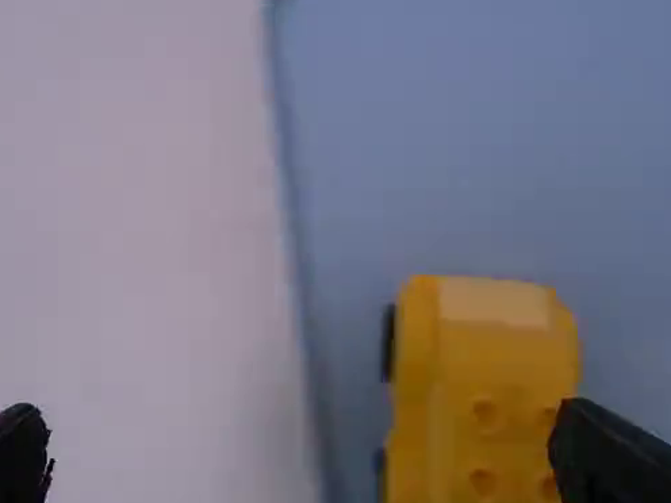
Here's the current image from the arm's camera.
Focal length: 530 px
So if I just push forward from here, do I pass within 0.03 m of the yellow block? True or false? false
How far ahead of your fingertips is the yellow block, counting only the way the gripper faces, in meters? Number only. 0.048
